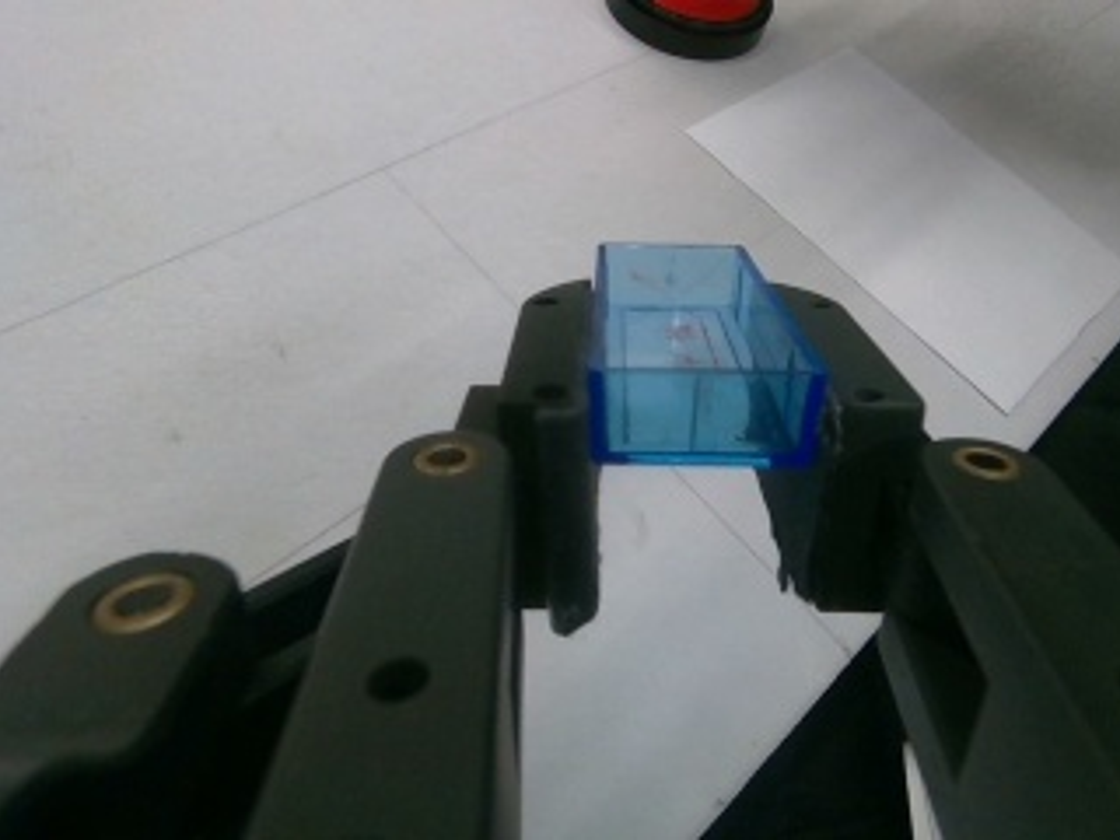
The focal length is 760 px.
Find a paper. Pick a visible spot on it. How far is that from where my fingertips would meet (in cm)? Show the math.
Where the fingertips would meet: at (656, 387), depth ≈ 10.8 cm
Paper: at (964, 253), depth ≈ 27.5 cm
Ahead = object depth - fingertip depth = 27.5 - 10.8 = 16.7 cm
Right of the fingertips ≈ 11.9 cm
Down from the fingertips ≈ -5.6 cm
Total distance = √(ahead² + right² + down²) = √(16.7² + 11.9² + (-5.6)²) = 21.3 cm
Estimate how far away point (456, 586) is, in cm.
6.2
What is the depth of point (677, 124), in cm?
27.9
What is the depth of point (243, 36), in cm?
25.7
